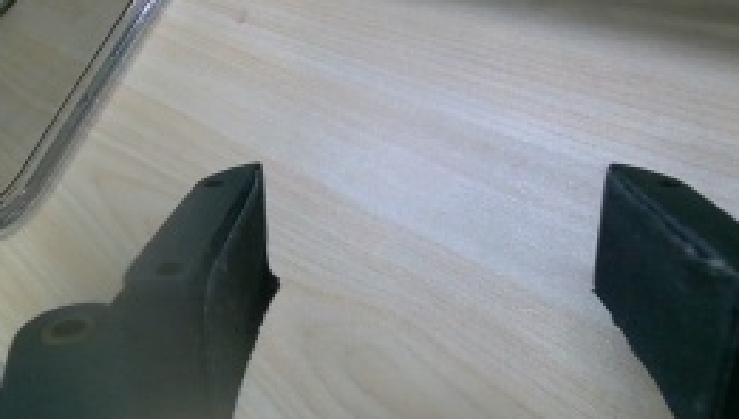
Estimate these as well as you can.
Question: Estimate depth: the point at column 720, row 29. [cm] Reply in plain English.
Answer: Roughly 13.6 cm from the viewpoint.

Question: Is the point at column 437, row 304 more in the foreground than the point at column 261, row 58? Answer yes or no.
Answer: Yes.

Question: How far into the scene is the point at column 440, row 397, counting from the camera in cm? Reply in plain English.
Answer: Roughly 14.0 cm.

Question: Could you work out the distance between the point at column 440, row 397 and the point at column 261, row 58 in cm? Reply in plain English.
Answer: That's roughly 13.0 cm.

Question: Depth estimate for the point at column 120, row 46, please. [cm] Reply in plain English.
Answer: Estimated at 25.7 cm.

Question: I need to know which of the point at column 179, row 409 and the point at column 293, row 392 is farther from the camera. Reply in plain English.
Answer: The point at column 293, row 392 is farther.

